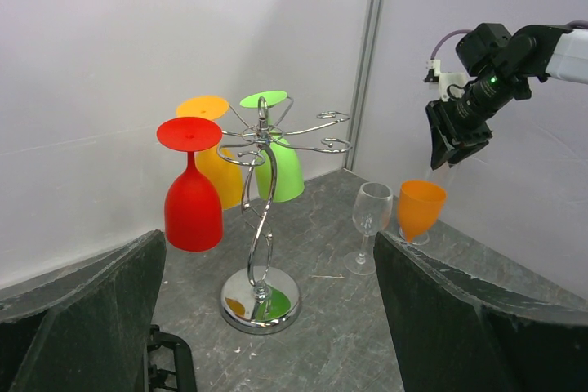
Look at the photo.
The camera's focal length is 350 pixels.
Please say whether the red disc at (188, 134) lies to the right of the robot's hand. Return a boolean.
Answer: False
